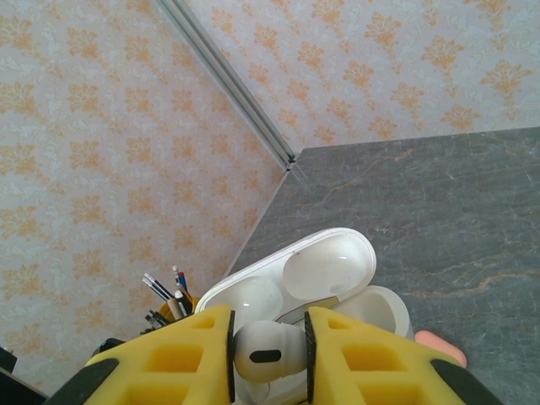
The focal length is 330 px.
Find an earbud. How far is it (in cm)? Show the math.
Pixel: (268, 346)
Endpoints: (270, 321), (270, 381)
Size in pixels = 381 - 321 = 60 px
Physical size ~ 1.5 cm
Depth = focal length * physical size / size in pixels = 330 * 1.5 / 60 = 8.2 cm
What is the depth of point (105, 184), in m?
0.591
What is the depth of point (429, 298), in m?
0.429
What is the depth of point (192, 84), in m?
0.703
